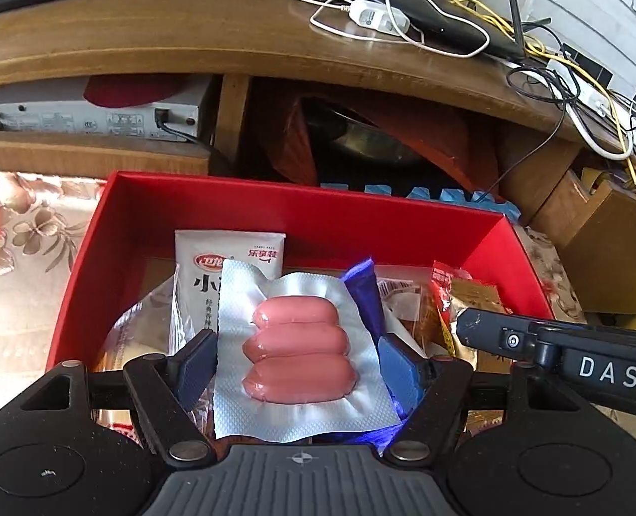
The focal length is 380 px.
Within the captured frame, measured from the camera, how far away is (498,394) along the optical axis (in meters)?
0.088

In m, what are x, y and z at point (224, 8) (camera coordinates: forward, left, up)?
(0.276, 0.082, 0.225)

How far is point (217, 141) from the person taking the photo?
0.979 ft

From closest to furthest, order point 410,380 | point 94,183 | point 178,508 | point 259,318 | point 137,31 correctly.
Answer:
point 178,508 < point 410,380 < point 259,318 < point 137,31 < point 94,183

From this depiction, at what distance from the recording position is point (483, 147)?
1.630ft

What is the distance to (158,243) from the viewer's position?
0.239 m

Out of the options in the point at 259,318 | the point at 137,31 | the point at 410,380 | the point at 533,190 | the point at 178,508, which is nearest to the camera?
the point at 178,508

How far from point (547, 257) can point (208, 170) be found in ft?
1.104

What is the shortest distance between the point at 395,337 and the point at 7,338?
232 millimetres

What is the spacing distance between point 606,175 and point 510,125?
179 millimetres

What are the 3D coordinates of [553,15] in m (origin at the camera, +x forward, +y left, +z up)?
(0.482, -0.443, 0.442)

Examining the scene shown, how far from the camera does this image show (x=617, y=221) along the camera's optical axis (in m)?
0.357

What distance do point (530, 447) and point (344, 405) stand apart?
0.286 feet

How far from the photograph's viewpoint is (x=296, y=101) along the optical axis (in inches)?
12.73

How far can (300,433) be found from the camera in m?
0.126

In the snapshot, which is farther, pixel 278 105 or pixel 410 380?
pixel 278 105

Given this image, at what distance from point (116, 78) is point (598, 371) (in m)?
0.371

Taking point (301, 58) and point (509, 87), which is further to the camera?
point (509, 87)

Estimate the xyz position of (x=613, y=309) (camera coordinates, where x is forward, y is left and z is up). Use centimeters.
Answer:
(52.2, -54.0, -9.5)

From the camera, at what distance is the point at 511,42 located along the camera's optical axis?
1.251 feet

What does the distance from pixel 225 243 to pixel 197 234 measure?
2.0 cm

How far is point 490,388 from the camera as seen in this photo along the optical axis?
8.9cm

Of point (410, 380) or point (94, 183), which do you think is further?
point (94, 183)
